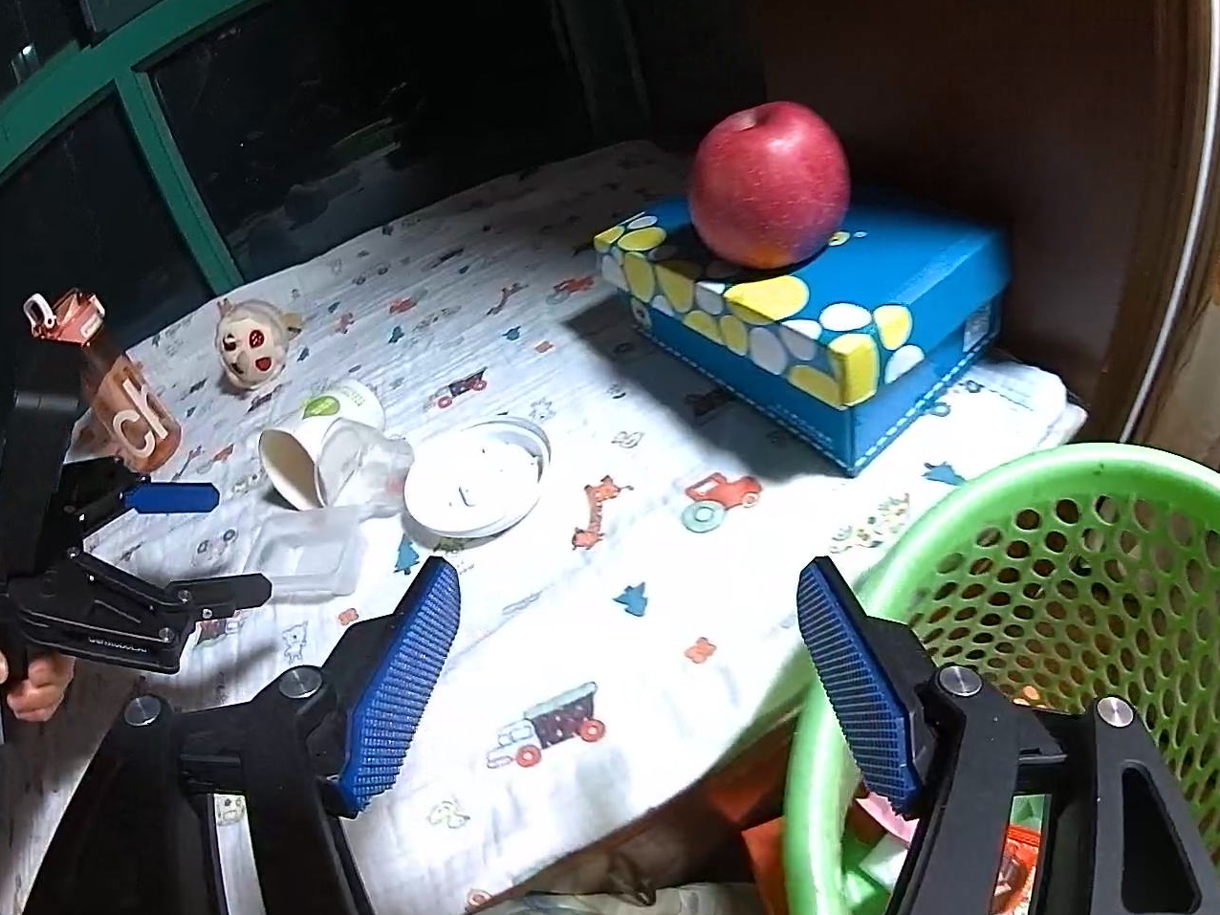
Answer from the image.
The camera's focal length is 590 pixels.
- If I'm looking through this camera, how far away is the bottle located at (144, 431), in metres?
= 0.468
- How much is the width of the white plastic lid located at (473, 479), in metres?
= 0.091
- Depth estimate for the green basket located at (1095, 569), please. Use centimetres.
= 22.0
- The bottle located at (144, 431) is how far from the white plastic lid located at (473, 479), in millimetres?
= 427
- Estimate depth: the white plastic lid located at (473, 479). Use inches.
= 14.0
